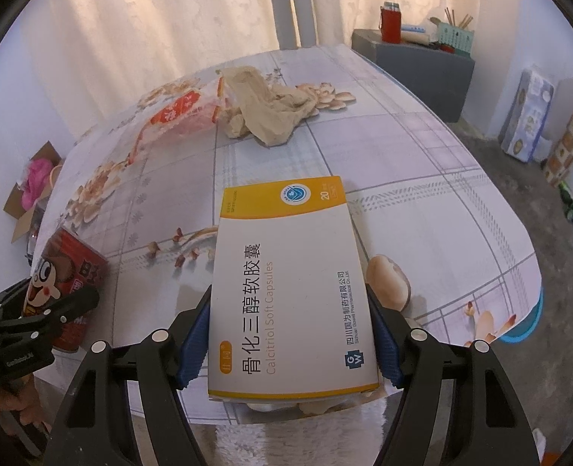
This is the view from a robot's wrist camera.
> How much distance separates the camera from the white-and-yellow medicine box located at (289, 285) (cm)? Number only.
9.7
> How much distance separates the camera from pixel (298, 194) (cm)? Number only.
12.7
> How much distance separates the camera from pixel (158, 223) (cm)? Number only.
18.1
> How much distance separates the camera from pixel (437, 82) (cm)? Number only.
69.0
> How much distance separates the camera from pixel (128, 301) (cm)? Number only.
14.6
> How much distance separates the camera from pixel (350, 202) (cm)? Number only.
16.0
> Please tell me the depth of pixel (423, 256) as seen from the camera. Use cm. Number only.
13.0
